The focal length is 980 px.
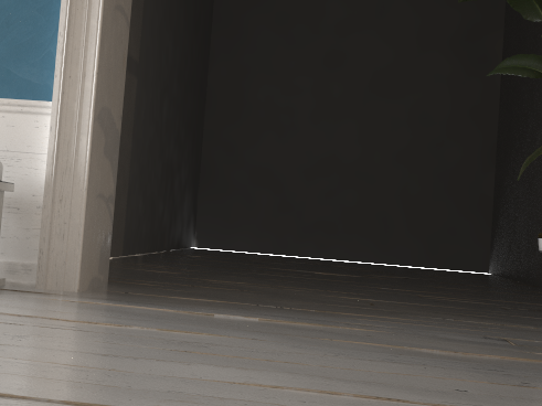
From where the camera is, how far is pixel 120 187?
5620 mm

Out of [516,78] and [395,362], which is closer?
[395,362]

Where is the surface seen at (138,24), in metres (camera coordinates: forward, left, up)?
(5.75, 0.79, 1.06)

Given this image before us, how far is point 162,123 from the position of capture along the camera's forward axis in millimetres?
6860

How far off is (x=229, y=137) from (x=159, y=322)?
6778 millimetres

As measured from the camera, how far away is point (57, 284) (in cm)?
303

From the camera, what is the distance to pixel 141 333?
7.01 feet

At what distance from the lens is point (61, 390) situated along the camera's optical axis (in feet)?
4.47

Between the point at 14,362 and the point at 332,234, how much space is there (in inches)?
295

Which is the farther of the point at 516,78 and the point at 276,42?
the point at 276,42

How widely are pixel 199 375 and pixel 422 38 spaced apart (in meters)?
7.75

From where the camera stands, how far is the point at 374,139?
9011mm

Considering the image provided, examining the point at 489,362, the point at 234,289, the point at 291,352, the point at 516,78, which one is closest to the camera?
the point at 291,352

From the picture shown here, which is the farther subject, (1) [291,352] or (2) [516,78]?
(2) [516,78]

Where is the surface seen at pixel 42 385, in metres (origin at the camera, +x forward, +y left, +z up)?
(1.38, 0.33, -0.26)

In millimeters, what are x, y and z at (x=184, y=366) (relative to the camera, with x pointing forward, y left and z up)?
(1701, 150, -284)

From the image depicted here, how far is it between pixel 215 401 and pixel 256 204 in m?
7.66

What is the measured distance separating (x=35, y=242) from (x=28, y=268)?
9 cm

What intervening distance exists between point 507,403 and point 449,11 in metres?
7.74

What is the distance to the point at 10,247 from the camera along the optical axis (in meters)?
3.07

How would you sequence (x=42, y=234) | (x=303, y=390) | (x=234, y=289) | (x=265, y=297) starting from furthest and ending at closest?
(x=234, y=289)
(x=265, y=297)
(x=42, y=234)
(x=303, y=390)

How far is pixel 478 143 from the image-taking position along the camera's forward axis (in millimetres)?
8961

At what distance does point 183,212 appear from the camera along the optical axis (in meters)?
8.23
